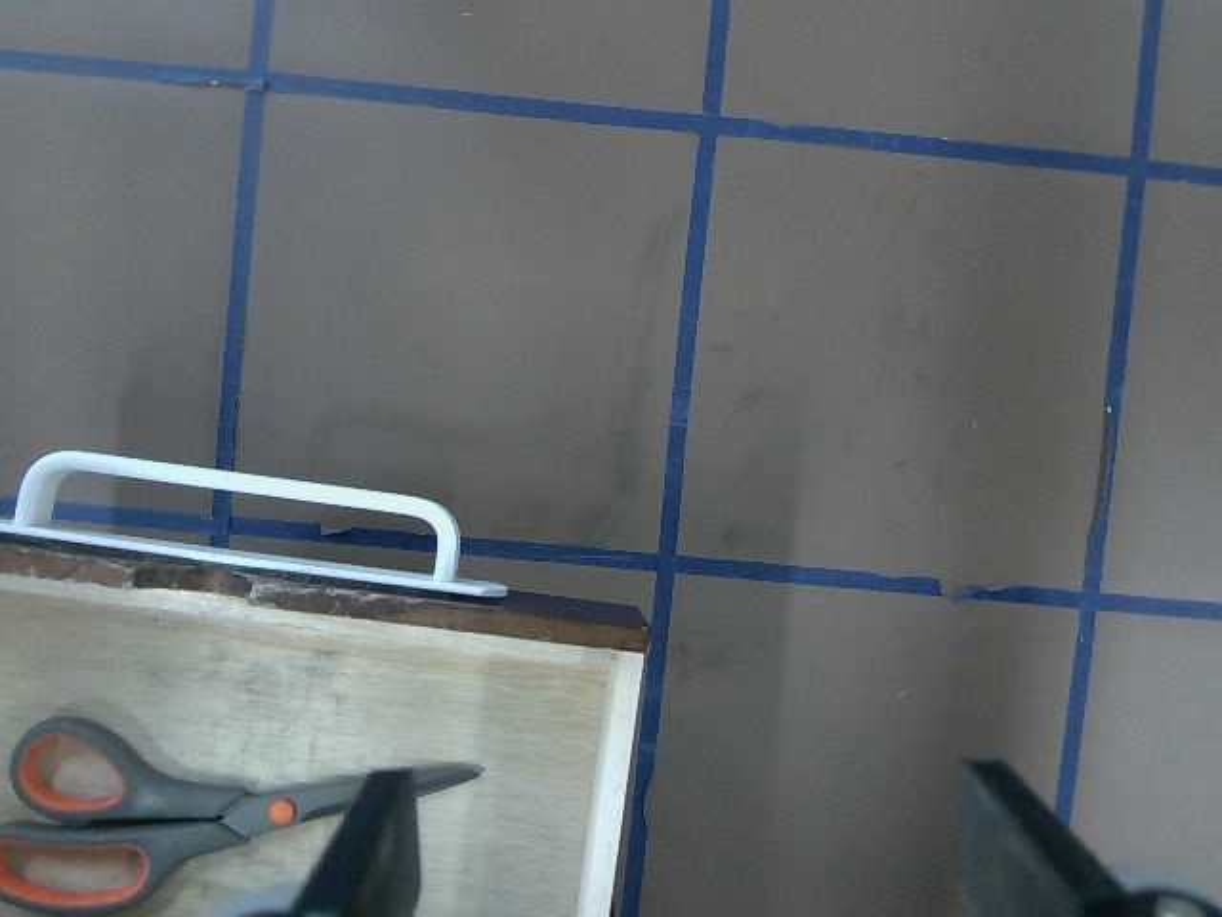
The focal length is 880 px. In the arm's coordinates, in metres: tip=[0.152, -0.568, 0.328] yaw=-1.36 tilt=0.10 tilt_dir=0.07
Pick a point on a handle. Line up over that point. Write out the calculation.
Handle: pixel (142, 791)
Spot straight below the gripper: (645, 628)
Error right in the image ≈ -0.203 m
Error up in the image ≈ -0.072 m
Image right, in the arm's axes = (cos(yaw), sin(yaw)) = (cos(-1.36), sin(-1.36)) = (0.209, -0.978)
Image up, in the arm's axes = (-sin(yaw), cos(yaw)) = (0.978, 0.209)
Move = error right × image right + error up × image up = -0.203 × (0.209, -0.978) + (-0.072) × (0.978, 0.209) = (-0.113, 0.183) m
New position = tip + move = (0.152, -0.568) + (-0.113, 0.183) = (0.039, -0.385) m
Length of the move = √((-0.113)² + 0.183²) = 0.215 m
Lined up before the move (within 0.02 m)? 0.215 ≥ 0.02, so no
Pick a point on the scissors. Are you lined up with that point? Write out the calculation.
Scissors: pixel (128, 831)
Spot straight below the gripper: (645, 628)
Error right in the image ≈ -0.207 m
Error up in the image ≈ -0.088 m
Image right, in the arm's axes = (cos(yaw), sin(yaw)) = (cos(-1.36), sin(-1.36)) = (0.209, -0.978)
Image up, in the arm's axes = (-sin(yaw), cos(yaw)) = (0.978, 0.209)
Move = error right × image right + error up × image up = -0.207 × (0.209, -0.978) + (-0.088) × (0.978, 0.209) = (-0.129, 0.184) m
New position = tip + move = (0.152, -0.568) + (-0.129, 0.184) = (0.023, -0.384) m
Length of the move = √((-0.129)² + 0.184²) = 0.225 m
Lined up (within 0.02 m)? 0.225 ≥ 0.02, so no
